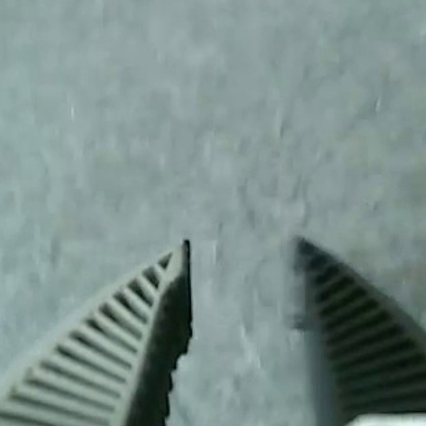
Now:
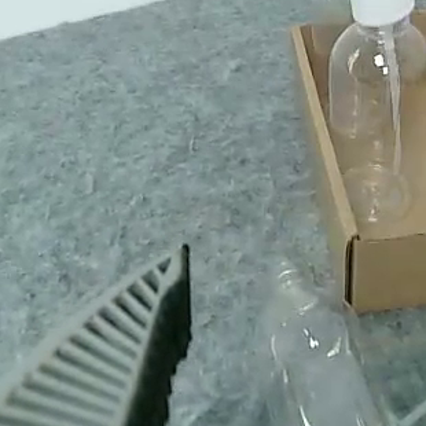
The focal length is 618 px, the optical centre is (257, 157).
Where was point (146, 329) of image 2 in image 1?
on the gripper
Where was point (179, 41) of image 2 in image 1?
out of view
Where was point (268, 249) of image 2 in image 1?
out of view
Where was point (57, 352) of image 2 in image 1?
on the gripper
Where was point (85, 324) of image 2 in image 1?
on the gripper
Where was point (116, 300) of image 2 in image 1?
on the gripper
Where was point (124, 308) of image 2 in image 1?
on the gripper
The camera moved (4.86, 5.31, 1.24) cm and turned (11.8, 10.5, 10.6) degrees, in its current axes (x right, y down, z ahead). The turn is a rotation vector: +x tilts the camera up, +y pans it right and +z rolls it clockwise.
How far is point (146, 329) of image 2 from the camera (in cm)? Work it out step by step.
Same point in image 1: it moves with the camera, so can't triangulate
Depth by eye ≈ 9.9 cm
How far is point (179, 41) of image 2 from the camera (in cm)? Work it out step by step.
Same point in image 1: out of view, so can't triangulate
Depth by eye ≈ 51.2 cm
